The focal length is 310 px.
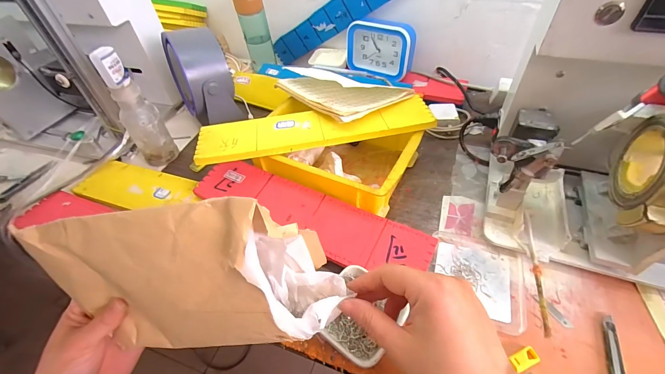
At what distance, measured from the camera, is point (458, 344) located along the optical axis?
7.71 inches

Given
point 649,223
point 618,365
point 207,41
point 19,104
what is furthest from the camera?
point 19,104

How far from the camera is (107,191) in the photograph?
0.501 metres

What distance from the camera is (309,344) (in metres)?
0.327

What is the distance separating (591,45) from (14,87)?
0.877 m

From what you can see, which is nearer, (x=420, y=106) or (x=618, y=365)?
(x=618, y=365)

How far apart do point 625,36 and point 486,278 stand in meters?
0.281

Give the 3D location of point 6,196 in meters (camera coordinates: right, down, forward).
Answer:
(-0.555, 0.015, 0.521)

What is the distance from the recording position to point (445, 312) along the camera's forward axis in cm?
20.4

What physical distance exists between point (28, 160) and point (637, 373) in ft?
3.249

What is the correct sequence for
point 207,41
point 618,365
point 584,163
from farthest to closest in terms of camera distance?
point 207,41 > point 584,163 > point 618,365

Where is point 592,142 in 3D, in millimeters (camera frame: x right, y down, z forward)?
(373, -63, 440)

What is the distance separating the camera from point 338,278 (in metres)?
0.267

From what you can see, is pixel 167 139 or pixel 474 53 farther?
pixel 474 53

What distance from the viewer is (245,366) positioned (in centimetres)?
92.6

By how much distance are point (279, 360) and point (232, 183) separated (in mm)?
697

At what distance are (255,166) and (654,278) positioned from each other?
0.517 metres

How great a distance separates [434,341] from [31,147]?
812 mm

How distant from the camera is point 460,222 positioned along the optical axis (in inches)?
16.80

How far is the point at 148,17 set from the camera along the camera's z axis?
21.76 inches

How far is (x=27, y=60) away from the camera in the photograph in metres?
0.562

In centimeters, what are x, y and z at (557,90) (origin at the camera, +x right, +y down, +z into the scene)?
(29.1, -12.5, 39.7)

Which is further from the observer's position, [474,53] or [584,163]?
[474,53]
